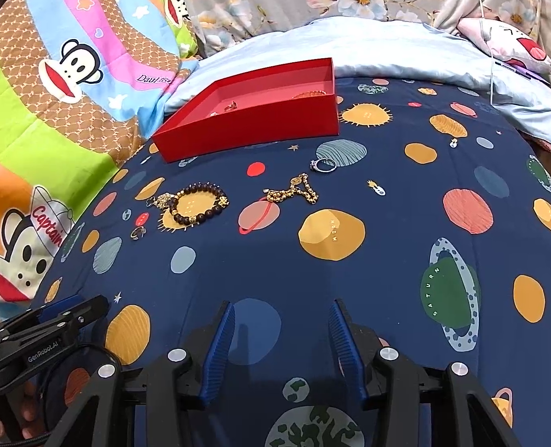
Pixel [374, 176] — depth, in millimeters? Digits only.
201
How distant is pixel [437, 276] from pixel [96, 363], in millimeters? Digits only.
265
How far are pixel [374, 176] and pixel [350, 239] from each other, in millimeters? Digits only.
73
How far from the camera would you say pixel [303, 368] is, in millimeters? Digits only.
116
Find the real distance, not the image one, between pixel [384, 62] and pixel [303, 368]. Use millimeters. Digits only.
499
